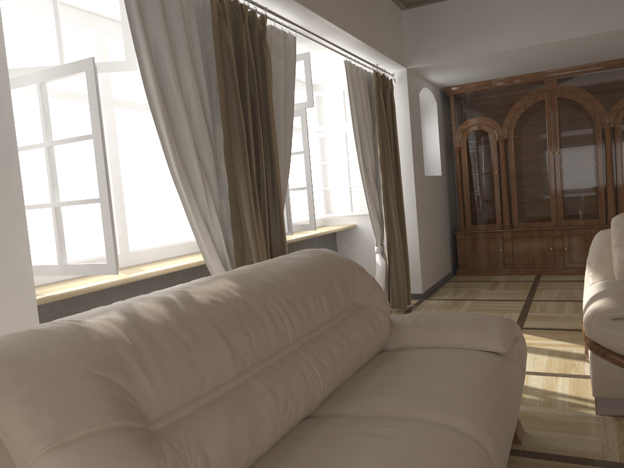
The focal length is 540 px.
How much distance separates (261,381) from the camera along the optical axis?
4.96 ft

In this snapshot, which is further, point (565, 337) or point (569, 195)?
point (569, 195)

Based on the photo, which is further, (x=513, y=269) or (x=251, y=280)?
(x=513, y=269)

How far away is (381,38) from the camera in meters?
4.64

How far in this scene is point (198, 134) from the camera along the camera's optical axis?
8.62ft

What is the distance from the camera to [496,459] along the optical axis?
1526 millimetres

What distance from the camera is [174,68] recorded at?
2.44 meters

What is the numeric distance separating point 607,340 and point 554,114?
168 inches

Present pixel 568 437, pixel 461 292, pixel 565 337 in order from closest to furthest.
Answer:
1. pixel 568 437
2. pixel 565 337
3. pixel 461 292

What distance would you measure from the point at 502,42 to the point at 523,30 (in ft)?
0.65

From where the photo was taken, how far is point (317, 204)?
577 centimetres

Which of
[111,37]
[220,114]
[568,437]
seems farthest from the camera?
[111,37]

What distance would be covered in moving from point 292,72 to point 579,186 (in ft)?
13.3

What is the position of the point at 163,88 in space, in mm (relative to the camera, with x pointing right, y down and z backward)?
(-677, -661, -2457)

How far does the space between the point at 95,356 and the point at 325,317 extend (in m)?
0.98

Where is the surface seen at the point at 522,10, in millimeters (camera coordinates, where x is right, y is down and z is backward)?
(1869, -1982, -4796)

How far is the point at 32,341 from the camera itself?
1162 millimetres

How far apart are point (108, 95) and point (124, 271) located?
1.05 meters

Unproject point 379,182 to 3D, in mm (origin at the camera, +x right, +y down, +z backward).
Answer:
(633, -480, -5036)

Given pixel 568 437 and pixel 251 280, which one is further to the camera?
pixel 568 437

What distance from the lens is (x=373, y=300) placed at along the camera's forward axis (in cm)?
236

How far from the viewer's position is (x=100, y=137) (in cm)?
226

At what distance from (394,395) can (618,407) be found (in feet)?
4.66
